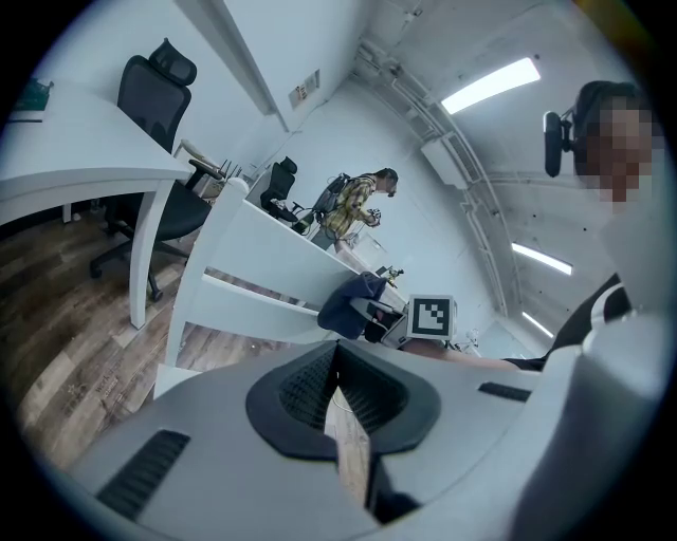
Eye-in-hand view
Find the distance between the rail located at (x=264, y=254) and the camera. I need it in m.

It's about 0.206 metres away.

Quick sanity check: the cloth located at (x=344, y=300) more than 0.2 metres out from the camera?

yes

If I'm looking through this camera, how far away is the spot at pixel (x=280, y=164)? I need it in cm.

About 201.1 centimetres from the camera.

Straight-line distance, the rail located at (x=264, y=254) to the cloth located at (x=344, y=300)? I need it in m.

Roughly 0.181 metres.

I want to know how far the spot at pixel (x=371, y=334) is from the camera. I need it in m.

Depth: 0.298 metres.

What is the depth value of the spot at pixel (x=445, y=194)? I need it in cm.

262.4 centimetres from the camera.

